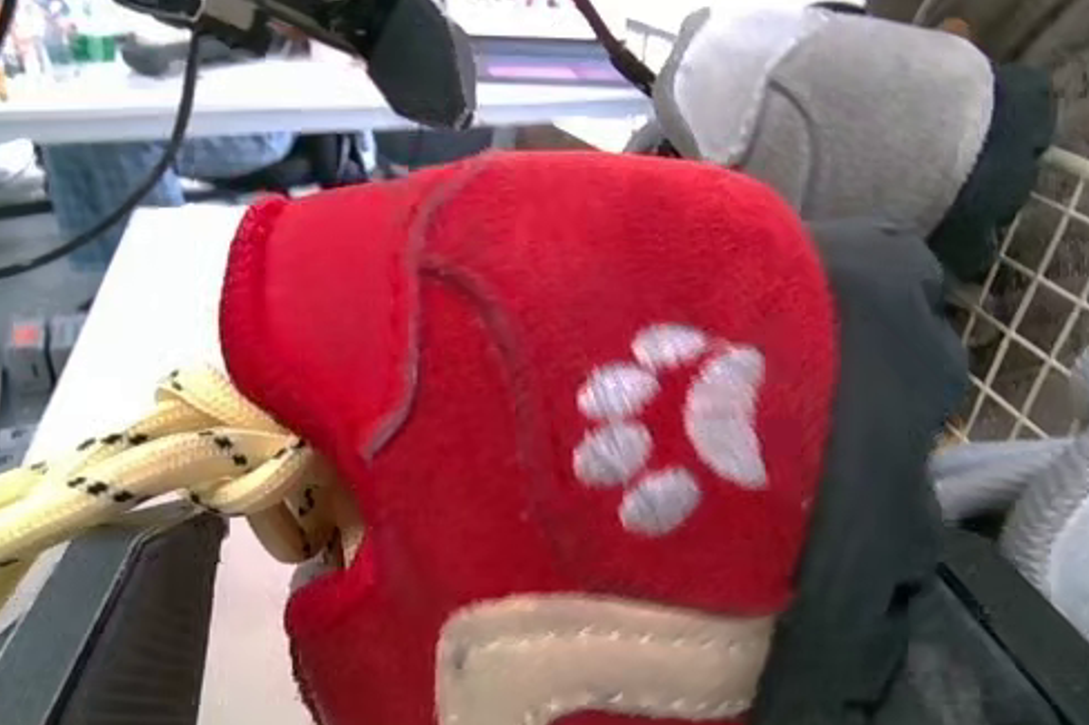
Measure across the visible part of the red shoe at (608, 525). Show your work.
True span ≈ 4.8 cm
Edge pixels: (299, 590), (814, 483)
Span in the image = sqrt((814 - 299)^2 + (590 - 483)^2) = 526 px
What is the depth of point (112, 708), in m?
0.068
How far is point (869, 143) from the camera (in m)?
0.161
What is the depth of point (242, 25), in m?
0.257
